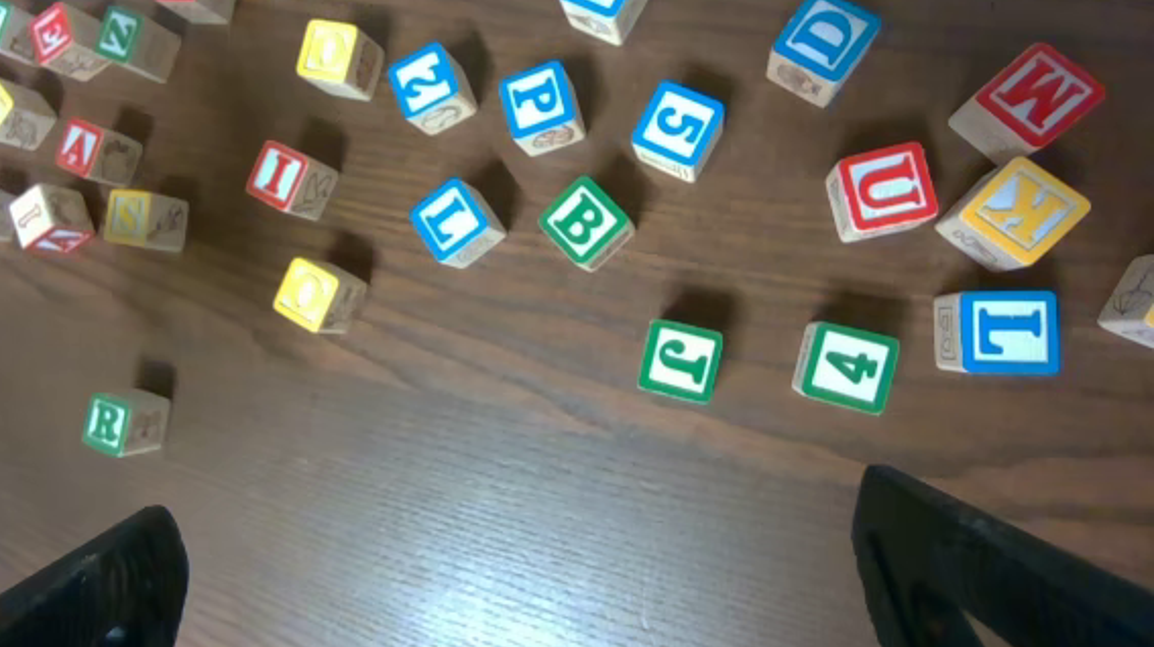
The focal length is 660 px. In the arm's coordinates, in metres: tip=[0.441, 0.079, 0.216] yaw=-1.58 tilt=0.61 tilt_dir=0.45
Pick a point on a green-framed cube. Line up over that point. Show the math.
Green-framed cube: pixel (686, 346)
Where the gripper would land: (639, 426)
Offset right in the image ≈ 0.023 m
Offset up in the image ≈ 0.035 m
Image right, in the arm's axes = (cos(yaw), sin(yaw)) = (cos(-1.58), sin(-1.58)) = (-0.009, -1.000)
Image up, in the arm's axes = (-sin(yaw), cos(yaw)) = (1.000, -0.009)
Move = offset right * image right + offset up * image up = 0.023 * (-0.009, -1.000) + 0.035 * (1.000, -0.009) = (0.035, -0.023) m
Target = tip + move = (0.441, 0.079) + (0.035, -0.023) = (0.476, 0.056) m
Length of the move = sqrt(0.035^2 + (-0.023)^2) = 0.042 m
Lined up before moving (within 0.02 m)? 0.042 >= 0.02, so no
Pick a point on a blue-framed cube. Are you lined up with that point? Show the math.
Blue-framed cube: pixel (831, 31)
Where the gripper would land: (639, 426)
Offset right in the image ≈ 0.082 m
Offset up in the image ≈ 0.162 m
Image right, in the arm's axes = (cos(yaw), sin(yaw)) = (cos(-1.58), sin(-1.58)) = (-0.009, -1.000)
Image up, in the arm's axes = (-sin(yaw), cos(yaw)) = (1.000, -0.009)
Move = offset right * image right + offset up * image up = 0.082 * (-0.009, -1.000) + 0.162 * (1.000, -0.009) = (0.161, -0.083) m
Target = tip + move = (0.441, 0.079) + (0.161, -0.083) = (0.602, -0.004) m
Length of the move = sqrt(0.161^2 + (-0.083)^2) = 0.181 m
Lined up (within 0.02 m)? 0.181 >= 0.02, so no
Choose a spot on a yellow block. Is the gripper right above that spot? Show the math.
Yellow block: pixel (1024, 210)
Where the gripper would land: (639, 426)
Offset right in the image ≈ 0.144 m
Offset up in the image ≈ 0.085 m
Image right, in the arm's axes = (cos(yaw), sin(yaw)) = (cos(-1.58), sin(-1.58)) = (-0.009, -1.000)
Image up, in the arm's axes = (-sin(yaw), cos(yaw)) = (1.000, -0.009)
Move = offset right * image right + offset up * image up = 0.144 * (-0.009, -1.000) + 0.085 * (1.000, -0.009) = (0.084, -0.145) m
Target = tip + move = (0.441, 0.079) + (0.084, -0.145) = (0.525, -0.066) m
Length of the move = sqrt(0.084^2 + (-0.145)^2) = 0.168 m
Lined up (within 0.02 m)? 0.168 >= 0.02, so no
